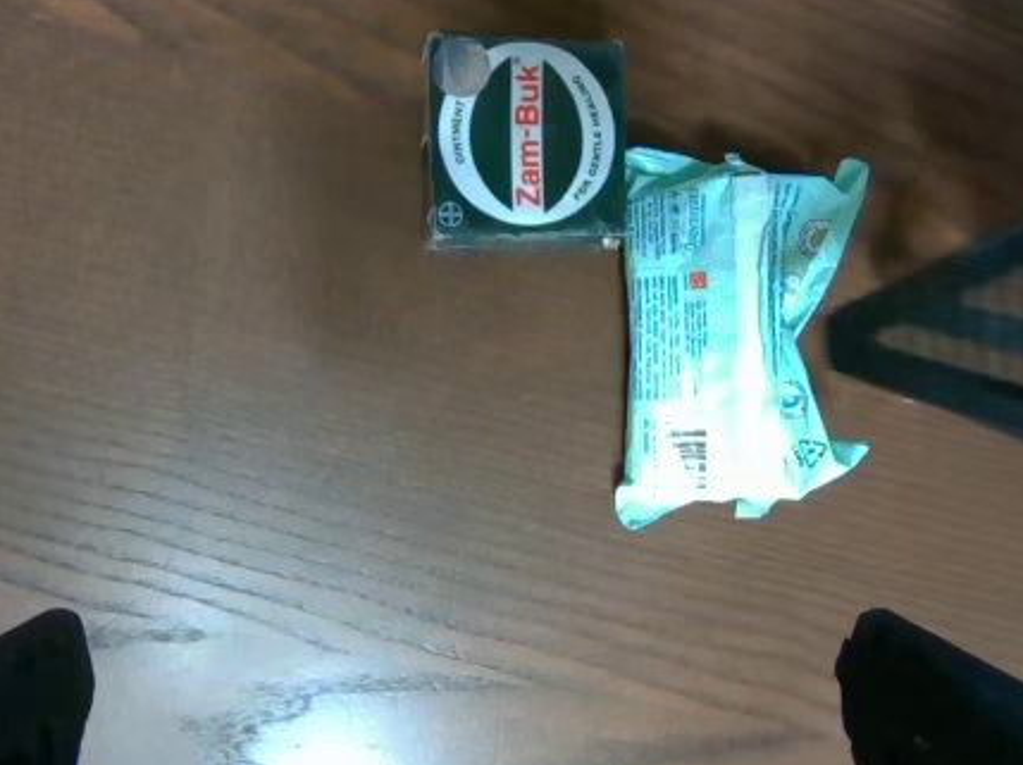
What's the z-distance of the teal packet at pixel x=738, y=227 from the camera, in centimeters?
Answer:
24.8 cm.
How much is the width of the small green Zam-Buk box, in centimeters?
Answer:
6.2 cm.
